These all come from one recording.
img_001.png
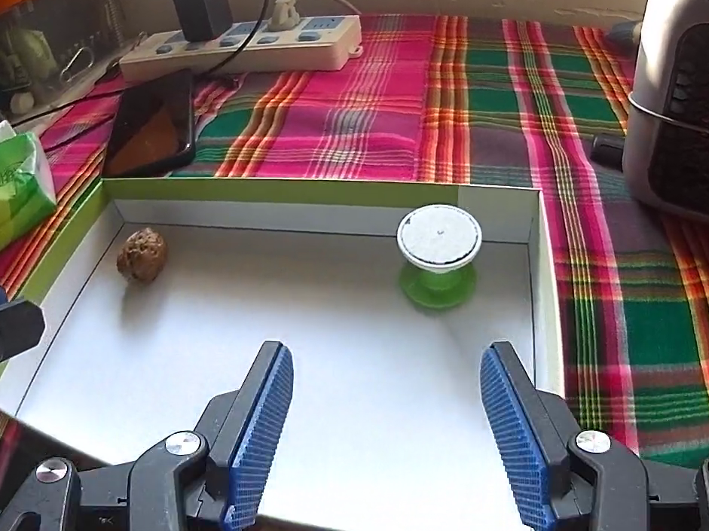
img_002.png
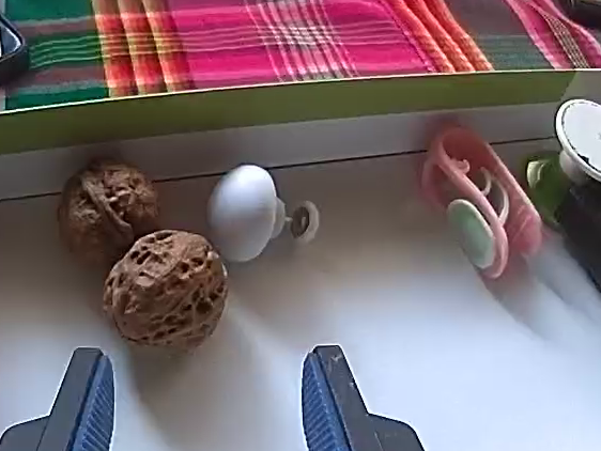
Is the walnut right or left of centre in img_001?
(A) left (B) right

(A)

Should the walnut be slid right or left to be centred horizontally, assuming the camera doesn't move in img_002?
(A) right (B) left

(A)

